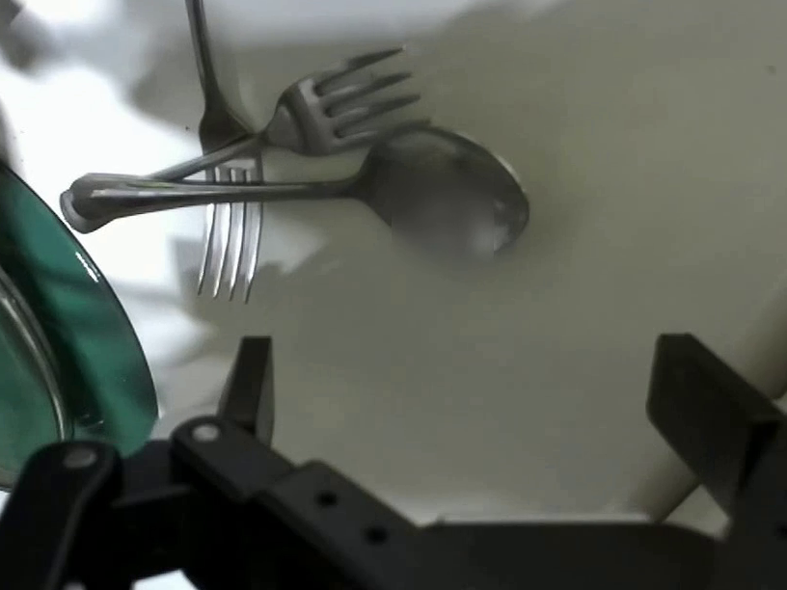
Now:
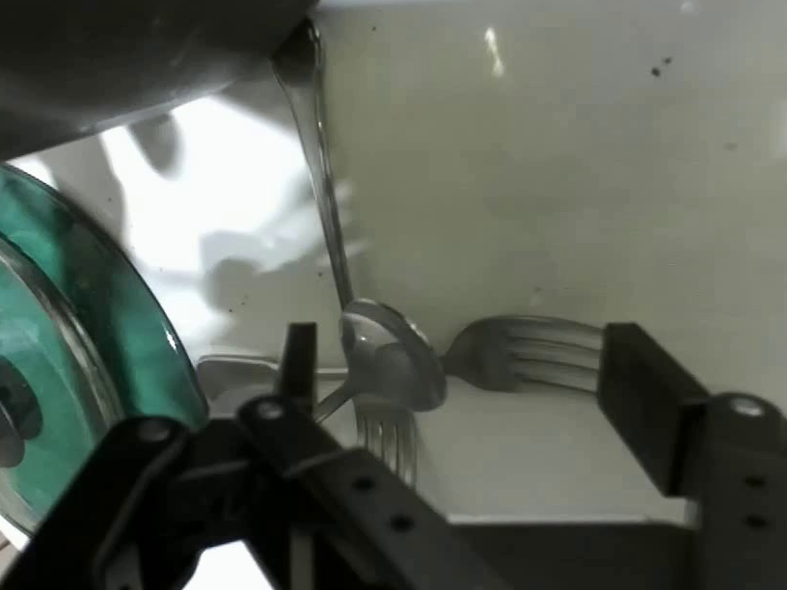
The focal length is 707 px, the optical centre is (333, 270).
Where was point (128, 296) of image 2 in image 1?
[25, 211]
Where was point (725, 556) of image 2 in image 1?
on the gripper
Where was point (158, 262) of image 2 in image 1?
[46, 170]
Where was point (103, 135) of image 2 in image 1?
out of view
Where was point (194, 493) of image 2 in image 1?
on the gripper
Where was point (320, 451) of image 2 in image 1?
on the gripper
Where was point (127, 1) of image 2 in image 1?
out of view
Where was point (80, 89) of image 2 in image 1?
out of view
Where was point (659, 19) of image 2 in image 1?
out of view
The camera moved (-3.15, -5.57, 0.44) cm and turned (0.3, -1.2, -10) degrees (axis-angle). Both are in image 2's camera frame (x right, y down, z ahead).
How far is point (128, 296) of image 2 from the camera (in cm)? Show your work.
In image 1: (25, 211)
Lens distortion: small
With the camera's turn undone = (25, 211) rotated by (-0.3, 1.2, 10) degrees = (57, 164)
Disparity in y = 164 − 296 = -132 px
Pixels from centre = 164 − 270 = -106 px
Depth = (focal length × move down − pixels from centre × move ahead) ÷ disparity = (707 × (-5.57) − (-106) × 0.44) ÷ (-132) = (-3937.99 − (-46.64)) ÷ (-132) = -3891.35 ÷ (-132) = 29.5 cm
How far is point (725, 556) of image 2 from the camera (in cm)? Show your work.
In image 1: it moves with the camera, so can't triangulate
Estimated depth ≈ 7.8 cm
